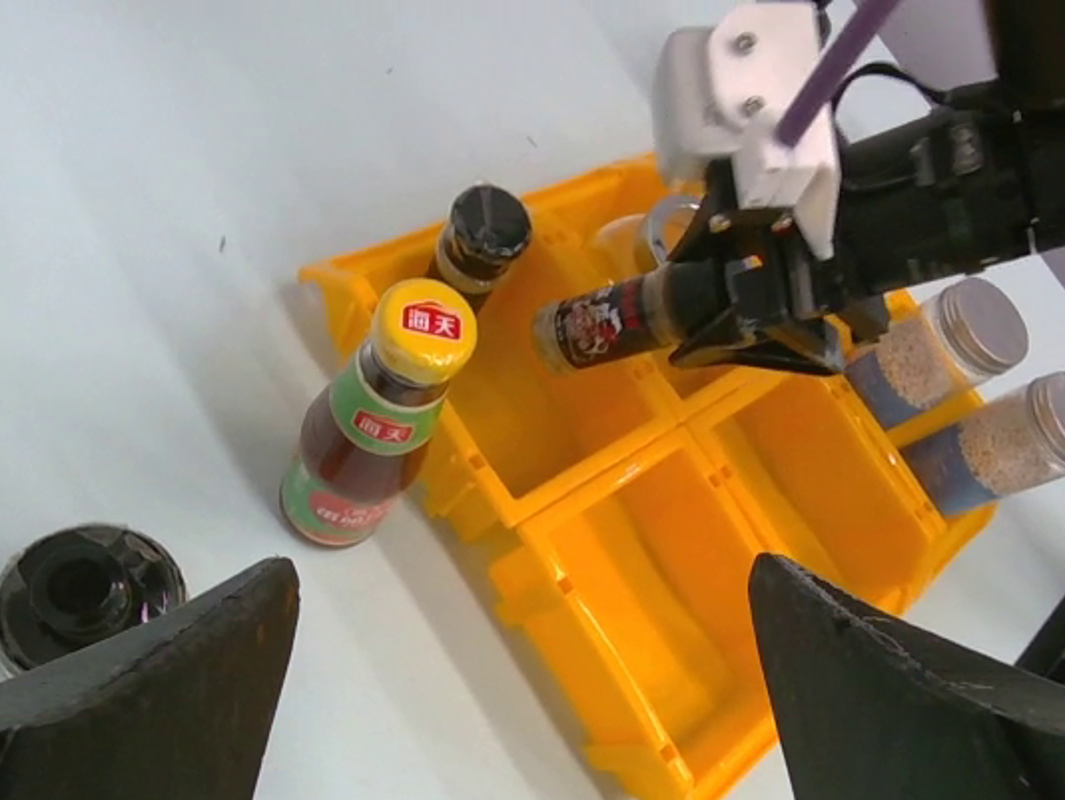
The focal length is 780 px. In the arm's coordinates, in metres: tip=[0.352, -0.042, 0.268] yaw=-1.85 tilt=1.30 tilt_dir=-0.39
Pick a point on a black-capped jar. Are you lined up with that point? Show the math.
Black-capped jar: at (82, 593)
Where the gripper would land if lowered straight down: (329, 716)
Gap right in the image ≈ -0.092 m
Gap up in the image ≈ 0.017 m
Image right, in the arm's axes = (cos(yaw), sin(yaw)) = (cos(-1.85), sin(-1.85)) = (-0.276, -0.961)
Image up, in the arm's axes = (-sin(yaw), cos(yaw)) = (0.961, -0.276)
Move = gap right × image right + gap up × image up = -0.092 × (-0.276, -0.961) + 0.017 × (0.961, -0.276) = (0.042, 0.084) m
Target = tip + move = (0.352, -0.042) + (0.042, 0.084) = (0.394, 0.042) m
Distance to move = √(0.042² + 0.084²) = 0.094 m
Lined up (within 0.02 m)? 0.094 ≥ 0.02, so no
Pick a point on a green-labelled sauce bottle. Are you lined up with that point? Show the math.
Green-labelled sauce bottle: at (371, 419)
Where the gripper would land if lowered straight down: (329, 716)
Gap right in the image ≈ -0.013 m (measured in the arm's xy plane; from this camera angle, the point appears right of the landing spot)
Gap up in the image ≈ 0.088 m
Image right, in the arm's axes = (cos(yaw), sin(yaw)) = (cos(-1.85), sin(-1.85)) = (-0.276, -0.961)
Image up, in the arm's axes = (-sin(yaw), cos(yaw)) = (0.961, -0.276)
Move = gap right × image right + gap up × image up = -0.013 × (-0.276, -0.961) + 0.088 × (0.961, -0.276) = (0.088, -0.012) m
Target = tip + move = (0.352, -0.042) + (0.088, -0.012) = (0.440, -0.054) m
Distance to move = √(0.088² + (-0.012)²) = 0.089 m
Lined up (within 0.02 m)? 0.089 ≥ 0.02, so no
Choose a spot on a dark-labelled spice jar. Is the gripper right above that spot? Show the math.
Dark-labelled spice jar: at (615, 320)
Where the gripper would land if lowered straight down: (329, 716)
Gap right in the image ≈ 0.100 m
Gap up in the image ≈ 0.172 m
Image right, in the arm's axes = (cos(yaw), sin(yaw)) = (cos(-1.85), sin(-1.85)) = (-0.276, -0.961)
Image up, in the arm's axes = (-sin(yaw), cos(yaw)) = (0.961, -0.276)
Move = gap right × image right + gap up × image up = 0.100 × (-0.276, -0.961) + 0.172 × (0.961, -0.276) = (0.138, -0.144) m
Target = tip + move = (0.352, -0.042) + (0.138, -0.144) = (0.490, -0.186) m
Distance to move = √(0.138² + (-0.144)²) = 0.199 m
Lined up (within 0.02 m)? 0.199 ≥ 0.02, so no
